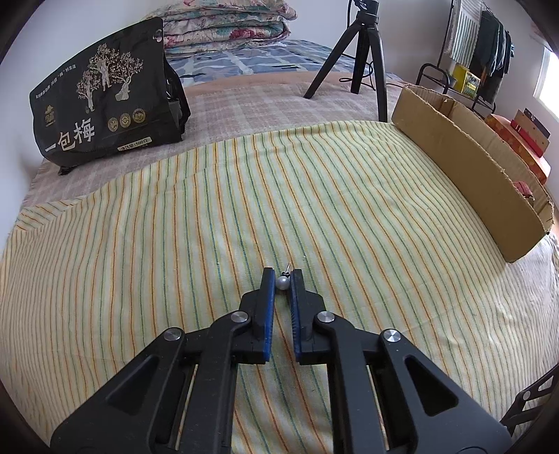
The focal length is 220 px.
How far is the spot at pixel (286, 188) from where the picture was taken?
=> 16.9 cm.
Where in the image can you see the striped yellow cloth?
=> (210, 210)
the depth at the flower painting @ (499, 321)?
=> Not in frame.
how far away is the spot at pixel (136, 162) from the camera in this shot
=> 19.0 cm.
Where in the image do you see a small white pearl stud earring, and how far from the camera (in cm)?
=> (282, 283), 11.9 cm
